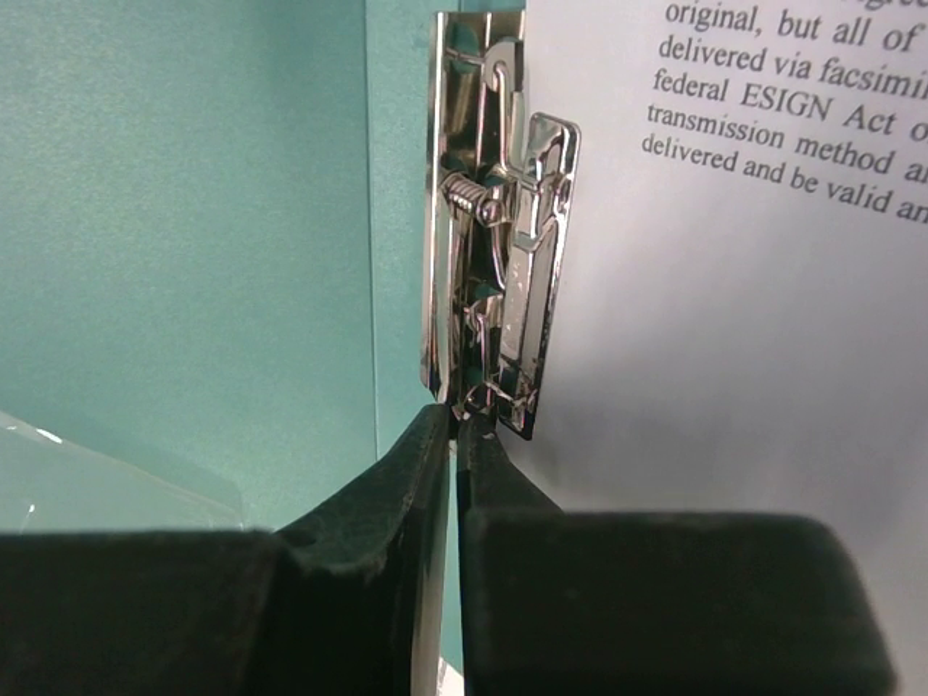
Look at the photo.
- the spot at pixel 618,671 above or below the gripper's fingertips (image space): Below.
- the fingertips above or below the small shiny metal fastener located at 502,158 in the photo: Below.
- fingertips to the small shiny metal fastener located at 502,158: 66 millimetres.
